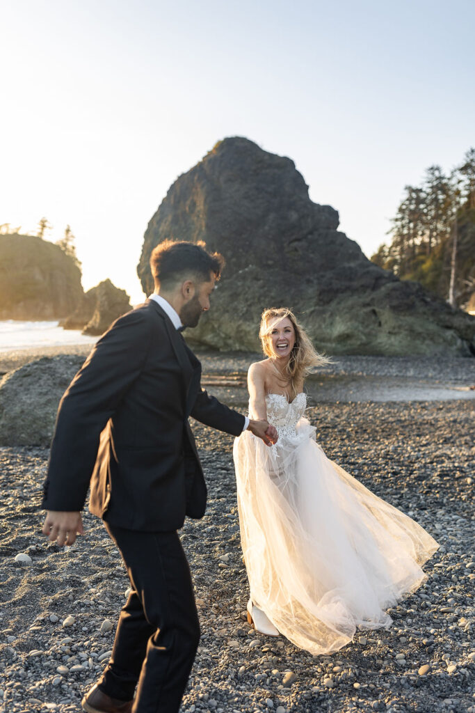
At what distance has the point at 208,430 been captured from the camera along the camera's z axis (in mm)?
10688

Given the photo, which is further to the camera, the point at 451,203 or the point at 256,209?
the point at 451,203

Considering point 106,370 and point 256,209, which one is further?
point 256,209

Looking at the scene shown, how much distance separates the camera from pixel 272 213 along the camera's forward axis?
35.4m

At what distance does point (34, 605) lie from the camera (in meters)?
4.23

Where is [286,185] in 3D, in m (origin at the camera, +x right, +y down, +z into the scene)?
(3.34, -11.71, 36.47)

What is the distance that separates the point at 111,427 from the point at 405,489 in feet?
18.9

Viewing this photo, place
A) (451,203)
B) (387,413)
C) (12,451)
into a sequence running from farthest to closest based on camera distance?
1. (451,203)
2. (387,413)
3. (12,451)

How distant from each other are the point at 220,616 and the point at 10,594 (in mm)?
1767

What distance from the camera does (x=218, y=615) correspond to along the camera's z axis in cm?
416

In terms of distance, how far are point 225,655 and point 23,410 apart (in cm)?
706

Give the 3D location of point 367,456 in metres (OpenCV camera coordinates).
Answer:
(2.15, 1.65, 8.80)

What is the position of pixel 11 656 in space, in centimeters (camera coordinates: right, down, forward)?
(-149, 198, 352)

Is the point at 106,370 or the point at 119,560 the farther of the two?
the point at 119,560

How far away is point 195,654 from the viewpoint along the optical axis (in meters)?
2.34

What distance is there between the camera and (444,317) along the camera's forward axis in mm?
28547

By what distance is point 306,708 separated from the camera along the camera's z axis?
10.2 ft

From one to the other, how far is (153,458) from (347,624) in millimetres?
2138

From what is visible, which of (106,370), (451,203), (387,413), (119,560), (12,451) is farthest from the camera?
(451,203)

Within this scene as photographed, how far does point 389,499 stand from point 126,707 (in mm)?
4833

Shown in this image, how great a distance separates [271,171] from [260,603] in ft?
119

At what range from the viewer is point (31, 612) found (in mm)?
4117

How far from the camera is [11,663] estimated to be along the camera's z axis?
3.45 metres
